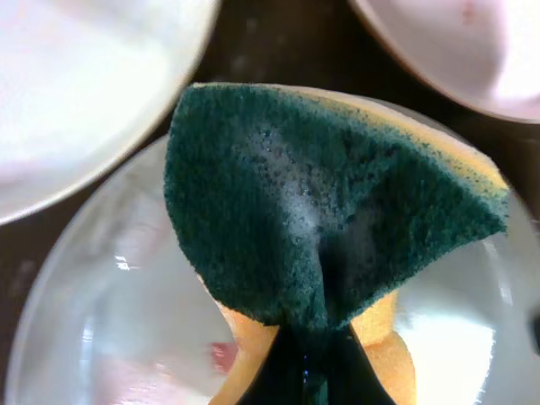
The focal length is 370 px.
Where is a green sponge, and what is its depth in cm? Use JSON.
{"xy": [320, 204], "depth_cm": 8.1}
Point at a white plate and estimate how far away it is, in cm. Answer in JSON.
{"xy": [77, 65], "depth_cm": 11.8}
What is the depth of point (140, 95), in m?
0.124
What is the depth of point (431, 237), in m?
0.079
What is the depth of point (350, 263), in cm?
8.2
